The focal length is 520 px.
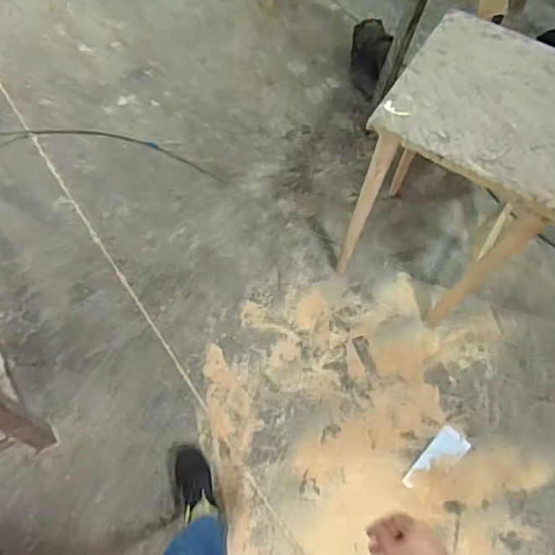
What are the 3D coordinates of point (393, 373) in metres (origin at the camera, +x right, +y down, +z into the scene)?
(0.330, 0.273, 1.542)

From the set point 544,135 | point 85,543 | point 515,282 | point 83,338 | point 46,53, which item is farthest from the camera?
point 46,53

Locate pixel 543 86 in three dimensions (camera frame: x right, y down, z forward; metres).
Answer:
(0.591, -0.426, 1.192)

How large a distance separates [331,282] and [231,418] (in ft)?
1.712

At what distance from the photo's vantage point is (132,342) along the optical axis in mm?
1481

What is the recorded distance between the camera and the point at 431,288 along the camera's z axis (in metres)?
1.658

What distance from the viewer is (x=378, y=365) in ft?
5.086

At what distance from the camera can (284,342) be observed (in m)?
1.542

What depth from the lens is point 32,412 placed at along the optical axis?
53.61 inches

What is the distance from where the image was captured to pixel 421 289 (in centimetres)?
166.4

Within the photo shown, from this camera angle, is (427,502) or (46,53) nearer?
(427,502)

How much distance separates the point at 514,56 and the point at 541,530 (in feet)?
3.807

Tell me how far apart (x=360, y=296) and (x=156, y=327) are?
627mm

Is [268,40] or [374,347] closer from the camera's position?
[374,347]

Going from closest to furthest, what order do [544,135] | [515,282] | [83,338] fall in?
[544,135]
[83,338]
[515,282]

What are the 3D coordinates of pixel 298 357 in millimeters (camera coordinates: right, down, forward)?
(58, 228, 1527)

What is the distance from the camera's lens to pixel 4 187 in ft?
5.573

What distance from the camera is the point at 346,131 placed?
1955 mm

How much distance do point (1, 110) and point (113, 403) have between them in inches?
46.19

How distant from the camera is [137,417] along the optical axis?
1.400m

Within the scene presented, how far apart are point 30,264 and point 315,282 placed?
887 millimetres

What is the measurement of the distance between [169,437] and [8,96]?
1.387m

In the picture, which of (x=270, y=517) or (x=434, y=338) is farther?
(x=434, y=338)
